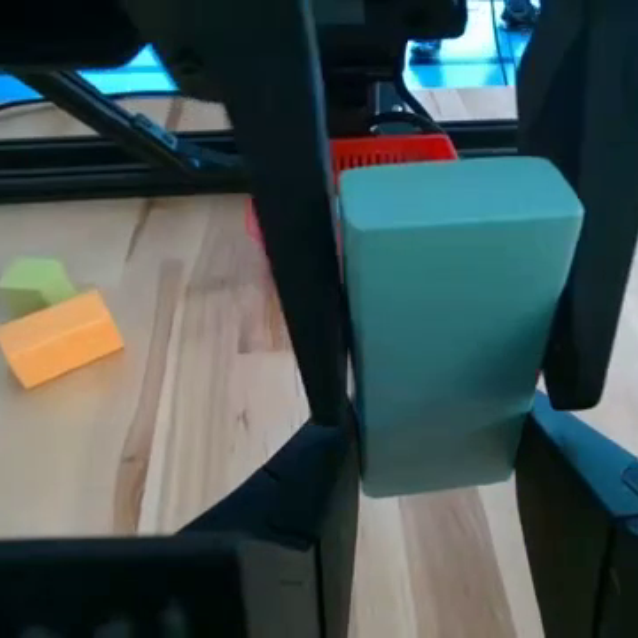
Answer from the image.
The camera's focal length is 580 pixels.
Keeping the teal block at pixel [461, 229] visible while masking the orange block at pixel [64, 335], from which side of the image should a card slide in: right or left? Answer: left
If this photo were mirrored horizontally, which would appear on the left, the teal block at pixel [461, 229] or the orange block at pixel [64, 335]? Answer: the teal block
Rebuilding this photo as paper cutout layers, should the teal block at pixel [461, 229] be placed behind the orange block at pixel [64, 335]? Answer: no
